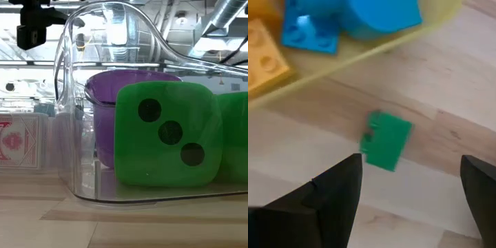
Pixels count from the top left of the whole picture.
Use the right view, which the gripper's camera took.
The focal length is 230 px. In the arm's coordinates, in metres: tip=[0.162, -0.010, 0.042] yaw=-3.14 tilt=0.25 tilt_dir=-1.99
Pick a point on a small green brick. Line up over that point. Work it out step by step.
Small green brick: at (386, 140)
Spot straight below the gripper: (404, 150)
Error right in the image ≈ -0.011 m
Error up in the image ≈ 0.006 m
Image right, in the arm's axes = (cos(yaw), sin(yaw)) = (cos(-3.14), sin(-3.14)) = (-1.000, -0.002)
Image up, in the arm's axes = (-sin(yaw), cos(yaw)) = (0.002, -1.000)
Move = error right × image right + error up × image up = -0.011 × (-1.000, -0.002) + 0.006 × (0.002, -1.000) = (0.011, -0.006) m
New position = tip + move = (0.162, -0.010) + (0.011, -0.006) = (0.173, -0.016) m
Length of the move = √(0.011² + (-0.006)²) = 0.013 m
Already lined up (within 0.02 m)? 0.013 < 0.02, so yes
